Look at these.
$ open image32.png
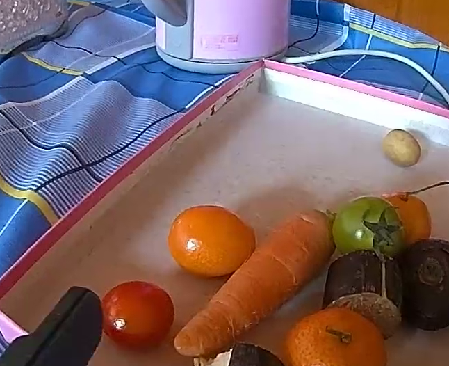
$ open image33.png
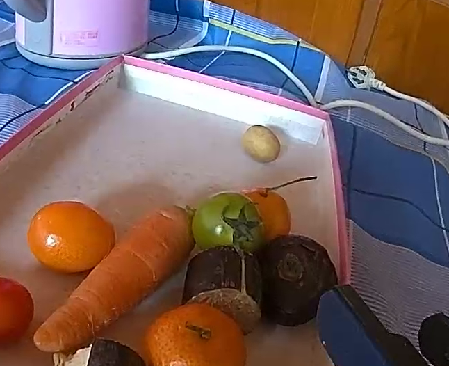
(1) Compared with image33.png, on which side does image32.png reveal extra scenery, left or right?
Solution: left
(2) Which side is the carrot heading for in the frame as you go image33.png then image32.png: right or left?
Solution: right
